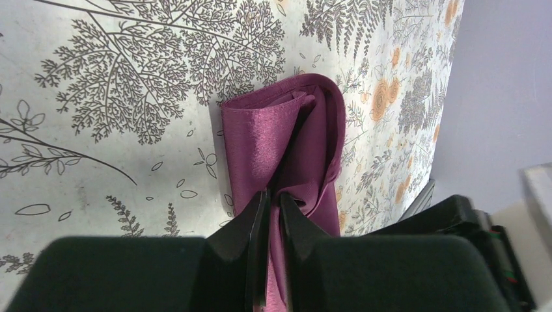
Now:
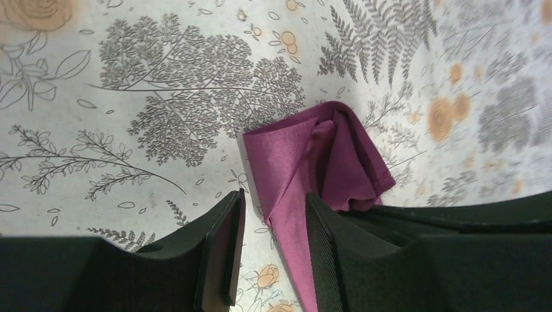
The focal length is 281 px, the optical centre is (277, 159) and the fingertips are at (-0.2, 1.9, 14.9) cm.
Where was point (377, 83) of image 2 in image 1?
[345, 56]
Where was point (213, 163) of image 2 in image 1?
[176, 139]
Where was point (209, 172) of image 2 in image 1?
[171, 152]
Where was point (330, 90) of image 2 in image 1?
[308, 56]
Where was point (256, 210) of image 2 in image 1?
[223, 199]
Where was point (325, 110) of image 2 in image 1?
[305, 80]
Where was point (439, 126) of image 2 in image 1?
[378, 107]
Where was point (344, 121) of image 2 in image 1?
[322, 101]
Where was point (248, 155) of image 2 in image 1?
[223, 131]
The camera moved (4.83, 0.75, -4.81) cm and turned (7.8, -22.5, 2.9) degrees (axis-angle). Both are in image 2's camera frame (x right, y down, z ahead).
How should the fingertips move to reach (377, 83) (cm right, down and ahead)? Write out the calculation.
Same point in image 1: (345, 56)
Lens distortion: small
Without the rotation = (345, 56) rotated by (-7.8, 22.5, -2.9) degrees = (469, 76)
Disparity in x = 469 - 377 = 92 px
Pixels from centre = 469 - 277 = 192 px
Depth = (focal length * move right - pixels from centre * move ahead) / disparity = (281 * 4.83 - 192 * (-4.81)) / 92 = (1357.23 - (-923.52)) / 92 = 2280.75 / 92 = 24.8 cm
Right of the camera = (x - centre x) * depth / focal length = (377 - 277) * 24.8 / 281 = 8.8 cm
Down from the camera = (y - centre y) * depth / focal length = (83 - 159) * 24.8 / 281 = -6.7 cm
From the fingertips = (right, down, depth) - fingertips = (8.8, -6.7, 24.8) - (-0.2, 1.9, 14.9) = (9.0, -8.6, 9.9) cm
Between the fingers? no
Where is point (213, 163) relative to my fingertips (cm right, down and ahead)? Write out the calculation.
Same point in image 1: (176, 139)
Lens distortion: small
Without the rotation = (176, 139) rotated by (-7.8, 22.5, -2.9) degrees = (291, 180)
Disparity in x = 291 - 213 = 78 px
Pixels from centre = 291 - 277 = 14 px
Depth = (focal length * move right - pixels from centre * move ahead) / disparity = (281 * 4.83 - 14 * (-4.81)) / 78 = (1357.23 - (-67.34)) / 78 = 1424.57 / 78 = 18.3 cm
Right of the camera = (x - centre x) * depth / focal length = (213 - 277) * 18.3 / 281 = -4.2 cm
Down from the camera = (y - centre y) * depth / focal length = (163 - 159) * 18.3 / 281 = 0.3 cm
From the fingertips = (right, down, depth) - fingertips = (-4.2, 0.3, 18.3) - (-0.2, 1.9, 14.9) = (-4.0, -1.6, 3.4) cm
Between the fingers? no
